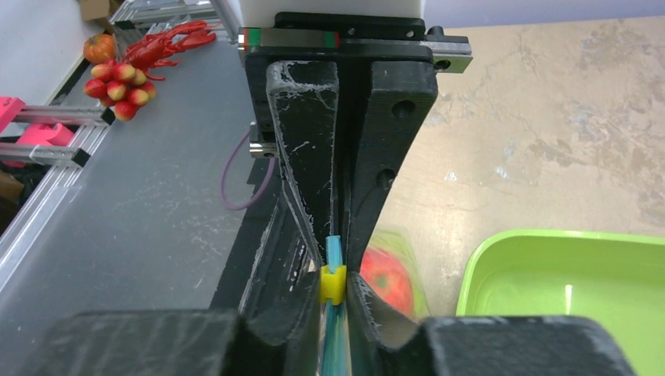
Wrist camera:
TCP lateral offset to the lime-green tray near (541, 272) = 24 centimetres to the right
forward distance from the fingertips along the gripper's pointing direction to the lime-green tray = 14 centimetres
